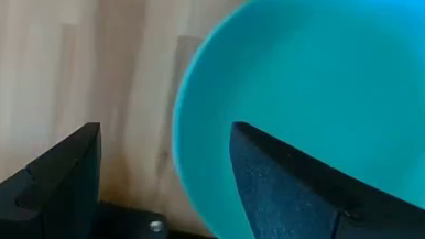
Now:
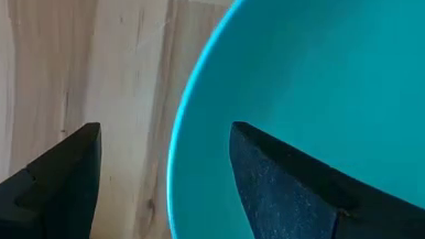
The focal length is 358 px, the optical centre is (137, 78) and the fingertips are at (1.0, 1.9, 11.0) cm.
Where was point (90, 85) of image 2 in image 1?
[135, 81]
